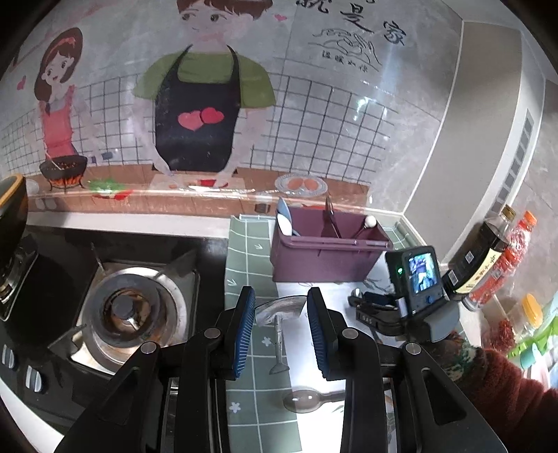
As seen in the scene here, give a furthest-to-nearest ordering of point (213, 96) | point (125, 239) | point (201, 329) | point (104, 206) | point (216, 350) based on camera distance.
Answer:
point (104, 206)
point (125, 239)
point (213, 96)
point (201, 329)
point (216, 350)

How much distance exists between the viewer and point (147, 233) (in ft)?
1.25

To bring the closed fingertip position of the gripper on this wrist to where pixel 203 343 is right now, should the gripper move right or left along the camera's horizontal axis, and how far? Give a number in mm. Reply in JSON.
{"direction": "left", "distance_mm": 28}

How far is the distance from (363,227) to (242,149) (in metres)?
0.28

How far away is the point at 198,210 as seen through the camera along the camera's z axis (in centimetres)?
44.4

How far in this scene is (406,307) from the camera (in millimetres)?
207

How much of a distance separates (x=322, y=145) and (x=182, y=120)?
277 millimetres

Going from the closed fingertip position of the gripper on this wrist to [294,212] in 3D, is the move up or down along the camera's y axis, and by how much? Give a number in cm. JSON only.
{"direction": "up", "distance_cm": 7.3}

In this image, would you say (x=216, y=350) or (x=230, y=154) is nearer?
(x=216, y=350)

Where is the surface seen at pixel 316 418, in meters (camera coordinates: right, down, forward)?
(0.046, 0.230, 0.194)

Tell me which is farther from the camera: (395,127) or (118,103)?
(395,127)

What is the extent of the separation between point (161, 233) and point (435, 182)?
63.9cm

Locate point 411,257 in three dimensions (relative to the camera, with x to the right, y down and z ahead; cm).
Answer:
(15.7, 2.6, 22.0)

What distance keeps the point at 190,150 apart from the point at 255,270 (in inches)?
10.26

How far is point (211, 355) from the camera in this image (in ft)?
0.22

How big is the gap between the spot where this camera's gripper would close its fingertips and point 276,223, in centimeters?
19.1

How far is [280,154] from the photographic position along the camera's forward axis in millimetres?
403

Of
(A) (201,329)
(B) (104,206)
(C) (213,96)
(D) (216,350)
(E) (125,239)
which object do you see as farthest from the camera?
(B) (104,206)

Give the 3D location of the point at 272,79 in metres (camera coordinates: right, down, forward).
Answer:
(-0.013, -0.273, 0.302)

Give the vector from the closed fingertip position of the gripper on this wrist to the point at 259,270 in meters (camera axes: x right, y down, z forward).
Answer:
(-0.035, 0.025, 0.238)

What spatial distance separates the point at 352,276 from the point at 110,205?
55.5 centimetres

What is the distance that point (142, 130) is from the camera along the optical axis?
1.044 ft

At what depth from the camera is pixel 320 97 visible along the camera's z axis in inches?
13.04

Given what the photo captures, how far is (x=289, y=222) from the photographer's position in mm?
304

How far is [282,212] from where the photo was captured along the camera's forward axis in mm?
311

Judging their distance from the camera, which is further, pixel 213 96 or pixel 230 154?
pixel 230 154

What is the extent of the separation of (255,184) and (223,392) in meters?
0.38
